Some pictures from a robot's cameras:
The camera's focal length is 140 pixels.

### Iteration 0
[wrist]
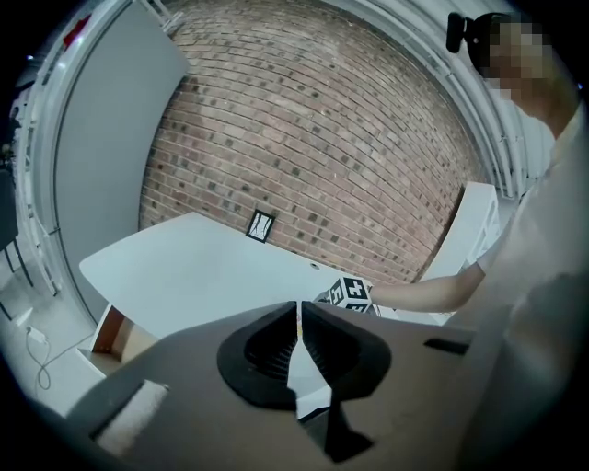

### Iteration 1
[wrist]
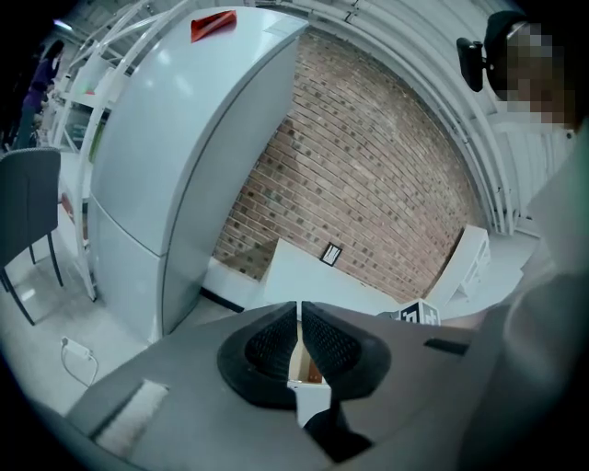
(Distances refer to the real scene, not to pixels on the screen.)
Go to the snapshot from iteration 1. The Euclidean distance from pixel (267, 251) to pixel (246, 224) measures 0.238 metres.
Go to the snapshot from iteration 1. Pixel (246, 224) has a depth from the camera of 0.911 metres.
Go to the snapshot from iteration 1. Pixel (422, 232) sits 1.034 metres from the camera.
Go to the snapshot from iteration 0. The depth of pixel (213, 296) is 0.311 metres.
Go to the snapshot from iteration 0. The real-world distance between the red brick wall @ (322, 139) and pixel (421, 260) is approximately 1.246 metres.
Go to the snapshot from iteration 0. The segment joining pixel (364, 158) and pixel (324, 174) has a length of 0.255 metres.
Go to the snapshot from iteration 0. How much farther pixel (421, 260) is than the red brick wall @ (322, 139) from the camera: 0.345 metres.
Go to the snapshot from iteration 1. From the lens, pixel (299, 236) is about 0.960 metres away.
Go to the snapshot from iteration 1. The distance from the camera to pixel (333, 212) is 0.936 metres.
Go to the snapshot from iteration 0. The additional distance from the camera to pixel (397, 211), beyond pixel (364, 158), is 0.122 metres.
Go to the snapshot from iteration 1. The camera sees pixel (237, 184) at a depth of 0.699 metres.
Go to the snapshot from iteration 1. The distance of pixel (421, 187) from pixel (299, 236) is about 1.132 metres.
